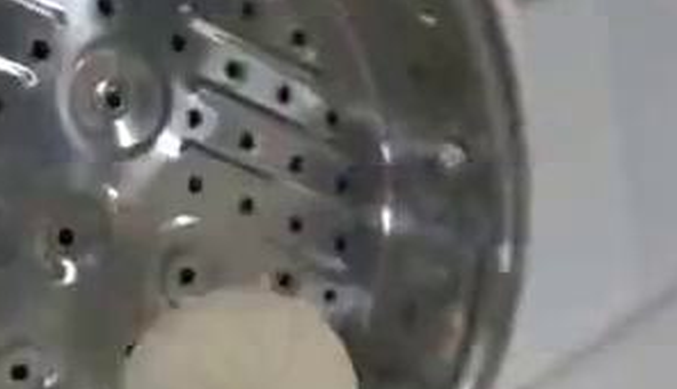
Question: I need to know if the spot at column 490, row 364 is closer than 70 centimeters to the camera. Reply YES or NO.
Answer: YES.

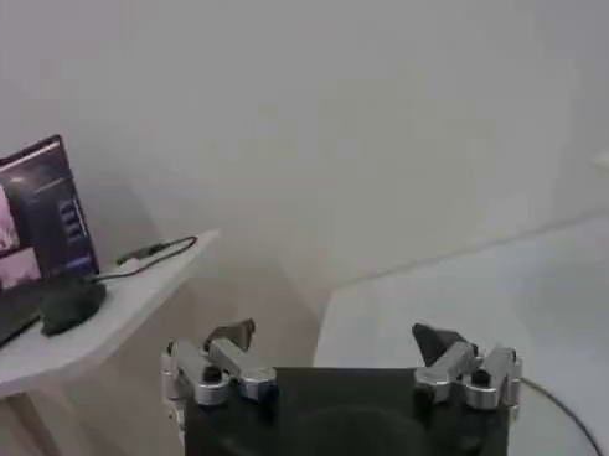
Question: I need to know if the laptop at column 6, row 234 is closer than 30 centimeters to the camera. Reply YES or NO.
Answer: NO.

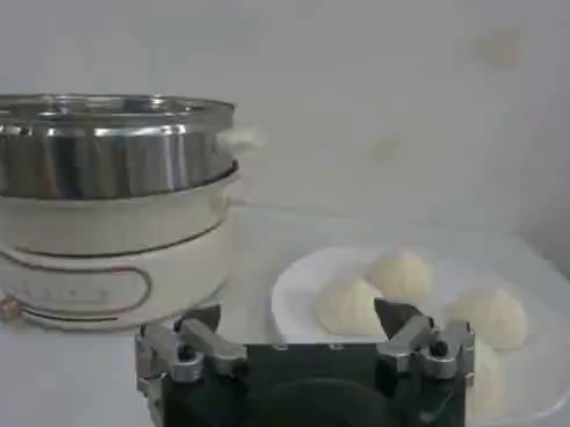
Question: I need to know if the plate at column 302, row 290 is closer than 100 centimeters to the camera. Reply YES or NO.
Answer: YES.

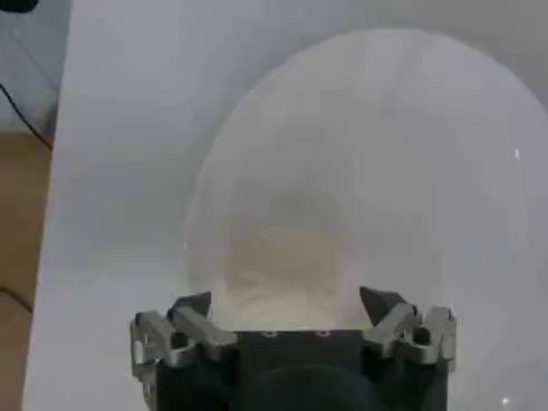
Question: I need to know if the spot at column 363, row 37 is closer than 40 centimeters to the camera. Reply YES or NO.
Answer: YES.

